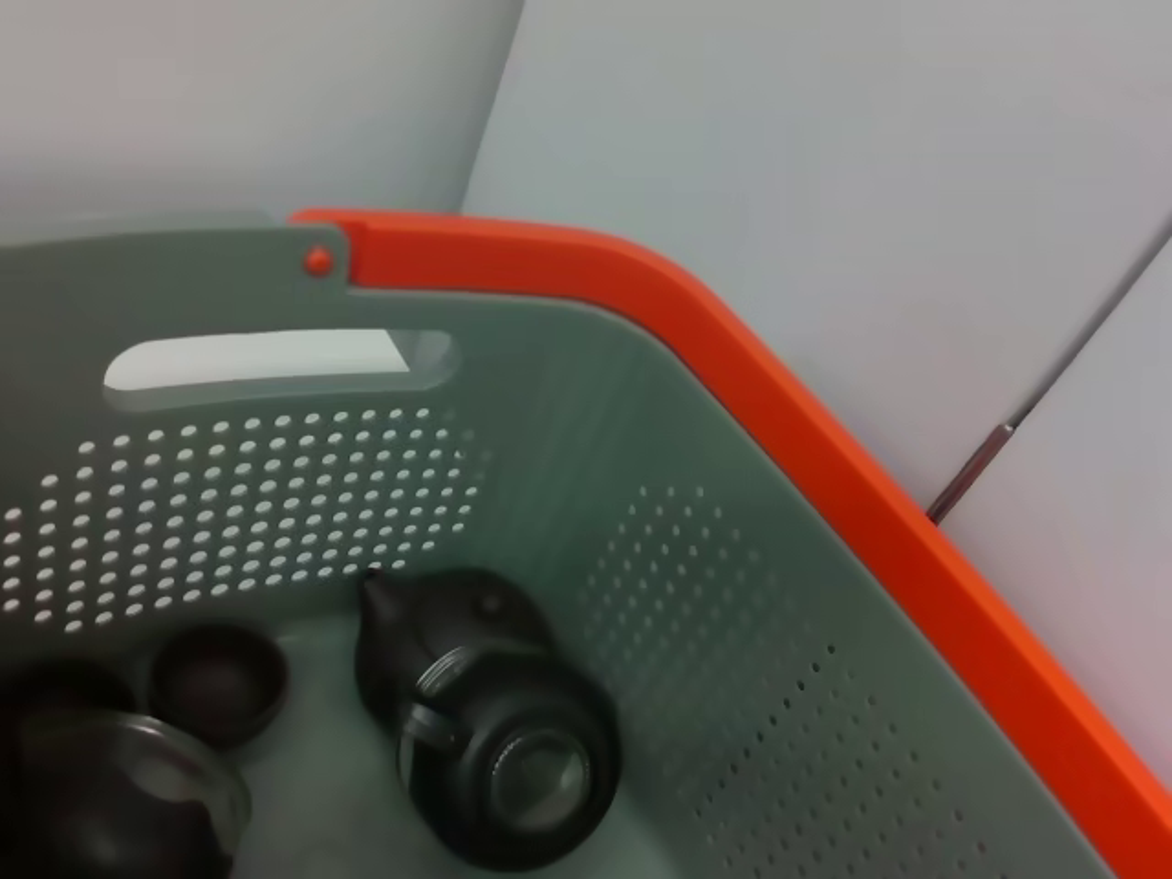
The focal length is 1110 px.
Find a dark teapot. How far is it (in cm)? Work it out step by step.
Location: (484, 742)
Edges: (398, 748), (574, 665)
Size in pixels = √((574 − 398)² + (748 − 665)²) = 195 px
Actual size ≈ 6.7 cm
Distance from the camera = focal length × actual size ÷ size in pixels = 1110 × 6.7 ÷ 195 = 38.1 cm
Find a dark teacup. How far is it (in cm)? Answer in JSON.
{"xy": [215, 682], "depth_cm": 39.9}
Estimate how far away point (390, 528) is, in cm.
43.0
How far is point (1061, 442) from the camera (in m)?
0.325
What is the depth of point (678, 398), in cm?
38.9
